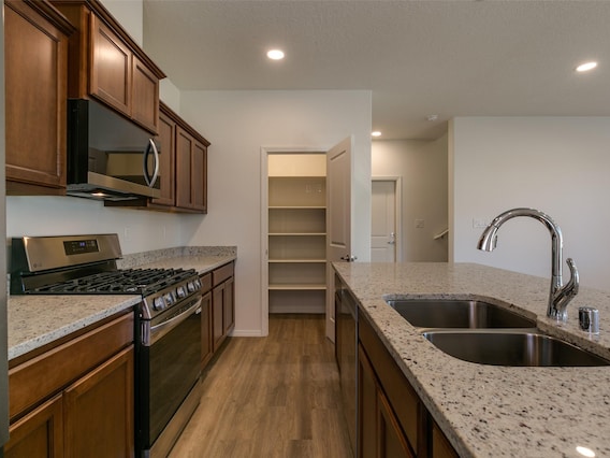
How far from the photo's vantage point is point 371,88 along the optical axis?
3.49 m

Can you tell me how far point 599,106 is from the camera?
13.0ft

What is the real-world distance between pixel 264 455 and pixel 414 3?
2888mm

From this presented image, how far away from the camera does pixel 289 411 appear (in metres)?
2.10

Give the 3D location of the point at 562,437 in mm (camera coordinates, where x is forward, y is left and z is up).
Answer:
(431, -341, -276)

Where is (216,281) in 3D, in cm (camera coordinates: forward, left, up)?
(281, 77, -45)

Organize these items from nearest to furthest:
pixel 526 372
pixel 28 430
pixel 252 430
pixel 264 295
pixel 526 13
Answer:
pixel 526 372 → pixel 28 430 → pixel 252 430 → pixel 526 13 → pixel 264 295

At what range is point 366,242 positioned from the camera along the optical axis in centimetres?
353

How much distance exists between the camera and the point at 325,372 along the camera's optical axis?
2645mm

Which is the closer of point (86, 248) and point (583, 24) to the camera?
point (86, 248)

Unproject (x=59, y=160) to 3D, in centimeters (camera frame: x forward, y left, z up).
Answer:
(138, 105, 29)

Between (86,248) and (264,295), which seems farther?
(264,295)

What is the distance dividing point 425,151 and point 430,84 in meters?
2.16

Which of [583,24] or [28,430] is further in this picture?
[583,24]

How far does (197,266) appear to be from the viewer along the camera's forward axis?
2581 millimetres

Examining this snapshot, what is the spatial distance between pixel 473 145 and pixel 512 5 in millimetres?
2311

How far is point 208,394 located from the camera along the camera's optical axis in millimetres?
2297

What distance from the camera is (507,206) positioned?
4.31 m

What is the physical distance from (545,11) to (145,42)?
9.78 ft

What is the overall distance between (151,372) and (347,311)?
0.98 m

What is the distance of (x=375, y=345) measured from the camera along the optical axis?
109cm

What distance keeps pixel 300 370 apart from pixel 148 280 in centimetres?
153

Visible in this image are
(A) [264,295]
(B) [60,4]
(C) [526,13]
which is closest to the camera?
(B) [60,4]
